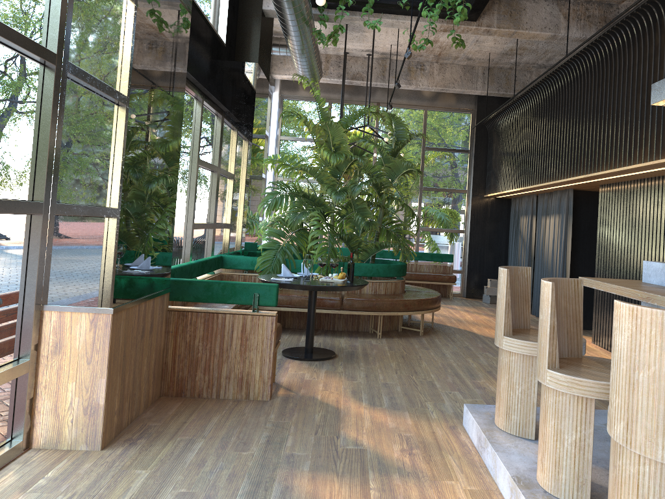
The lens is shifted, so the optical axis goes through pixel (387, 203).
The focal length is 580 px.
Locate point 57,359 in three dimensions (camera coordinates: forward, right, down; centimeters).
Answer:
(317, -181, 86)

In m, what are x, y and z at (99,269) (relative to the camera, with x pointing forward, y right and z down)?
(3.20, -1.60, 0.37)

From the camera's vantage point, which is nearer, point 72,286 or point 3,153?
point 3,153

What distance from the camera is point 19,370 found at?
3.00 metres

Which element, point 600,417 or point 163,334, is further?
point 163,334

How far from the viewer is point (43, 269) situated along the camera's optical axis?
10.4 feet

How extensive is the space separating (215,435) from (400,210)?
5137mm

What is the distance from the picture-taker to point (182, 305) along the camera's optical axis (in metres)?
5.37

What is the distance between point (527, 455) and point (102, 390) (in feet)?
7.71

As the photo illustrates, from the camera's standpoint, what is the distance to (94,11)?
3.24 meters

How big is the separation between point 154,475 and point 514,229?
8900 mm

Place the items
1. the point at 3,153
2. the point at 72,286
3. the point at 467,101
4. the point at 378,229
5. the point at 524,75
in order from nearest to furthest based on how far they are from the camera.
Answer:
1. the point at 3,153
2. the point at 72,286
3. the point at 378,229
4. the point at 524,75
5. the point at 467,101

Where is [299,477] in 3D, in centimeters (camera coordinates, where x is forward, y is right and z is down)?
(299, -46, 142)

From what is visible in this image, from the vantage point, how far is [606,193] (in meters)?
7.25

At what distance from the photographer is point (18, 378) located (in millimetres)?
3086

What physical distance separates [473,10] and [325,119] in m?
2.49

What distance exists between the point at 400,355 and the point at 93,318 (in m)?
3.42

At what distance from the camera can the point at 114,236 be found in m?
3.21

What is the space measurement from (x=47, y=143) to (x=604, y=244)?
6.15 metres

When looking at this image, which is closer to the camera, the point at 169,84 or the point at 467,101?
the point at 169,84

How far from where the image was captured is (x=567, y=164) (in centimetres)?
727

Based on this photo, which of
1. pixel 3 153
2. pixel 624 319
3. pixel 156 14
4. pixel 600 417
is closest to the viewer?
pixel 624 319

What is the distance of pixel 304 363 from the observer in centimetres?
538
